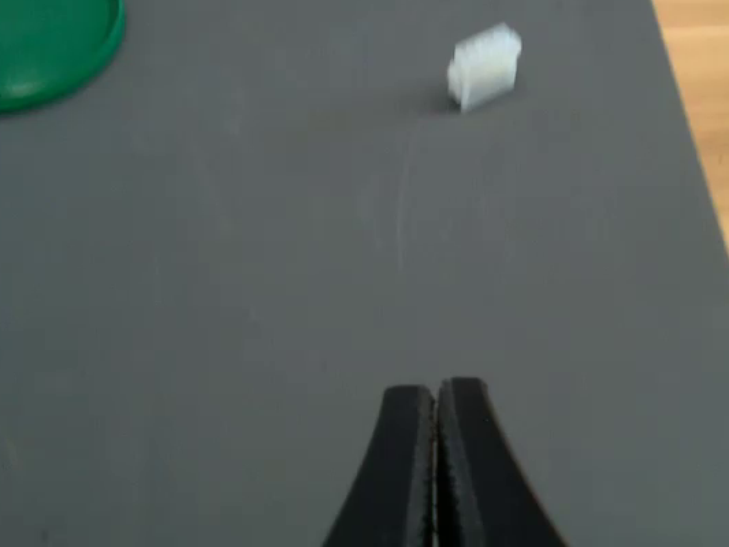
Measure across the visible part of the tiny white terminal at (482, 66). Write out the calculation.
True size ≈ 3.1 cm
Opposite edges: (447, 84), (521, 48)
Apparent size = √((521 − 447)² + (84 − 48)²) = 82 px
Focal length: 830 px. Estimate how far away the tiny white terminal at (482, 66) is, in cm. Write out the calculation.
Depth = focal length × true size ÷ apparent size = 830 × 3.1 ÷ 82 = 31.4 cm
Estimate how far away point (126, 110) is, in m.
0.33
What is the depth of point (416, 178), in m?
0.31
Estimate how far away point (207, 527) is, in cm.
24.9
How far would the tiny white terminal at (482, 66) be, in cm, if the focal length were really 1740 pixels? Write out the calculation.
Depth = focal length × true size ÷ apparent size = 1740 × 3.1 ÷ 82 = 65.8 cm
